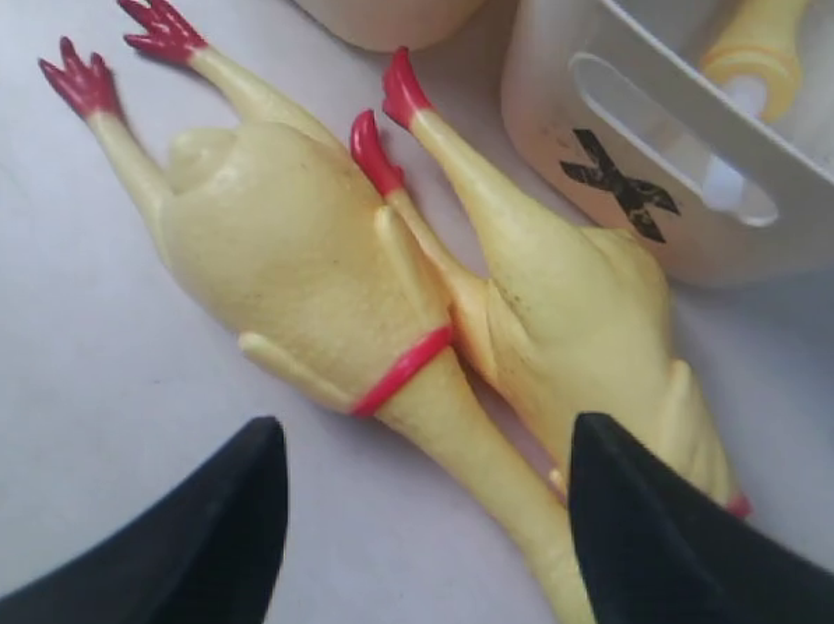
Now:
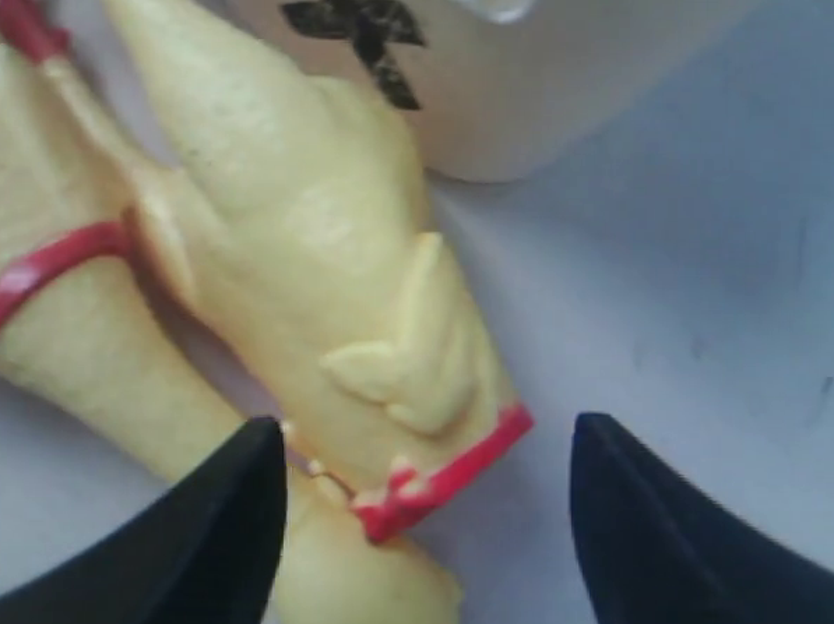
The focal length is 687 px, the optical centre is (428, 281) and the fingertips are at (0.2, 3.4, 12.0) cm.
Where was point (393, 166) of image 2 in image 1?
[653, 314]
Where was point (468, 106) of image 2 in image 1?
[707, 251]
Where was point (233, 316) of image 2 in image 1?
[527, 398]
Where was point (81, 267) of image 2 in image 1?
[437, 357]
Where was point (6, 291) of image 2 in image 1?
[398, 374]
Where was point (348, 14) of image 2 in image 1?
[616, 181]
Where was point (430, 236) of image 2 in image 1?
[681, 365]
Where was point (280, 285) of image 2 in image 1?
[569, 391]
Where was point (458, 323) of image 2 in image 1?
[702, 439]
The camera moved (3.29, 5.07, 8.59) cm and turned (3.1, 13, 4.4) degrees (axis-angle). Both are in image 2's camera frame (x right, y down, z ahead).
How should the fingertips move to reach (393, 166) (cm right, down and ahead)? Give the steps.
Match in image 1: (653, 314)
Lens distortion: small
With the camera's turn undone = (653, 314) rotated by (-3.1, -13, -4.4) degrees = (493, 338)
Parallax in y = 338 - 166 = 172 px
Pixels from centre = 338 - 281 = 57 px
Depth = (focal length * move down - pixels from centre * move ahead) / parallax = (687 * 5.07 - 57 * 8.59) / 172 = (3483.09 - 489.63) / 172 = 2993.46 / 172 = 17.4 cm
Right of the camera = (x - centre x) * depth / focal length = (393 - 428) * 17.4 / 687 = -0.9 cm
Down from the camera = (y - centre y) * depth / focal length = (166 - 281) * 17.4 / 687 = -2.9 cm
Offset = (right, down, depth) - fingertips = (-0.9, -2.9, 17.4) - (0.2, 3.4, 12.0) = (-1.1, -6.3, 5.4) cm
Would closing now pinch that exact spot? no
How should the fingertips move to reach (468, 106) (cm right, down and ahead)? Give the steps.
Match in image 1: (707, 251)
Lens distortion: small
With the camera's turn undone = (707, 251) rotated by (-3.1, -13, -4.4) degrees = (536, 275)
Parallax in y = 275 - 106 = 169 px
Pixels from centre = 275 - 281 = -6 px
Depth = (focal length * move down - pixels from centre * move ahead) / parallax = (687 * 5.07 - (-6) * 8.59) / 169 = (3483.09 - (-51.54)) / 169 = 3534.63 / 169 = 20.9 cm
Right of the camera = (x - centre x) * depth / focal length = (468 - 428) * 20.9 / 687 = 1.2 cm
Down from the camera = (y - centre y) * depth / focal length = (106 - 281) * 20.9 / 687 = -5.3 cm
Offset = (right, down, depth) - fingertips = (1.2, -5.3, 20.9) - (0.2, 3.4, 12.0) = (1.0, -8.7, 8.9) cm
Would closing now pinch that exact spot? no
